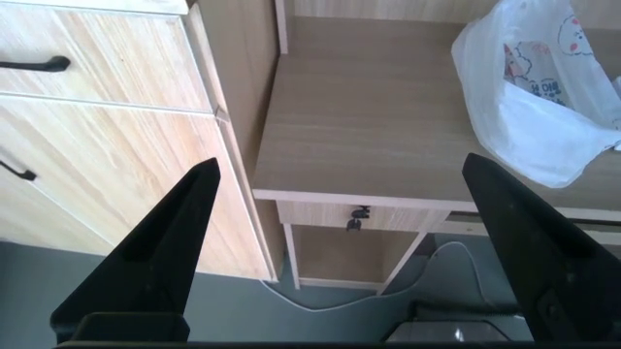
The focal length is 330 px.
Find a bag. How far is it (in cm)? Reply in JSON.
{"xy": [543, 107], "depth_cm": 38.1}
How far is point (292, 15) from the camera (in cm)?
67.2
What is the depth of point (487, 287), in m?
1.057
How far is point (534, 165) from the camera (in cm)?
43.6
